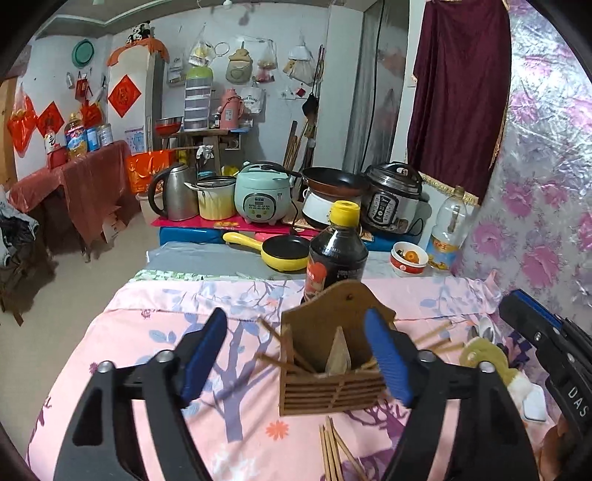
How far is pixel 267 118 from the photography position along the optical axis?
6.387ft

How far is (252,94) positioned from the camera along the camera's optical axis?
1713 millimetres

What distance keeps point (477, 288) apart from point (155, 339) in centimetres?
85.5

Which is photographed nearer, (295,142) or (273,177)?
(273,177)

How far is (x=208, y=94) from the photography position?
148.6 cm

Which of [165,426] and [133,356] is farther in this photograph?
[133,356]

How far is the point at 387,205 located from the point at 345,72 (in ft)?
5.427

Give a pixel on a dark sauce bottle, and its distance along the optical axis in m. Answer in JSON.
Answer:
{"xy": [337, 251], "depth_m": 0.262}

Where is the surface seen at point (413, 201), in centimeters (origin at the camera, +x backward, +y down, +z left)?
(-79.2, -19.9, -45.4)

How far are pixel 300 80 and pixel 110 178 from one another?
1.881 metres

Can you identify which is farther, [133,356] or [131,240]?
[131,240]

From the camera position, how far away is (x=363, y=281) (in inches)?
21.98

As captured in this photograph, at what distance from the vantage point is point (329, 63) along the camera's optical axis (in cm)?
151.1

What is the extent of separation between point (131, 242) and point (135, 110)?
125.7cm

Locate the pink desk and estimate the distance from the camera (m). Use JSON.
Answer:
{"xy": [122, 348], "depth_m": 0.301}

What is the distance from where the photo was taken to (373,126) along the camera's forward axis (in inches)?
72.65

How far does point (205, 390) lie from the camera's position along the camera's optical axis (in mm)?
275

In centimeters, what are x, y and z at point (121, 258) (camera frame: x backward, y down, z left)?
(-129.3, 4.4, 127.2)

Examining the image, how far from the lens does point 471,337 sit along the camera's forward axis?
0.381 meters

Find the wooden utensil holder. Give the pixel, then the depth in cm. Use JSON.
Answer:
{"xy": [329, 373], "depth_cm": 22.0}
